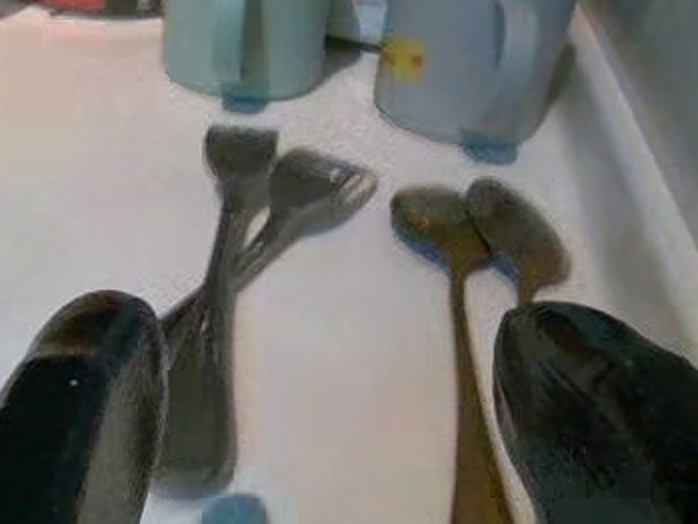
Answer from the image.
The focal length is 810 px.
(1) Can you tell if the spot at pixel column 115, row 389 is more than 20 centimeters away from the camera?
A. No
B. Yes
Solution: A. No
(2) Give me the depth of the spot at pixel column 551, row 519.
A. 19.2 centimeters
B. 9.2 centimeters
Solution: B. 9.2 centimeters
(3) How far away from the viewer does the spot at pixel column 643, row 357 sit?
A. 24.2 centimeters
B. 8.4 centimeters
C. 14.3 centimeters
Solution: B. 8.4 centimeters
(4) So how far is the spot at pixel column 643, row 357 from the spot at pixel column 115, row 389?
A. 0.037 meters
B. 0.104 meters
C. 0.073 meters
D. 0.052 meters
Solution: D. 0.052 meters
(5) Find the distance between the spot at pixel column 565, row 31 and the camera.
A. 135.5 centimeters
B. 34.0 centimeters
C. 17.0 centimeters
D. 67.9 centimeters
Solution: B. 34.0 centimeters
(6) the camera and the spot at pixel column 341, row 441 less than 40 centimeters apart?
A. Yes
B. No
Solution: A. Yes
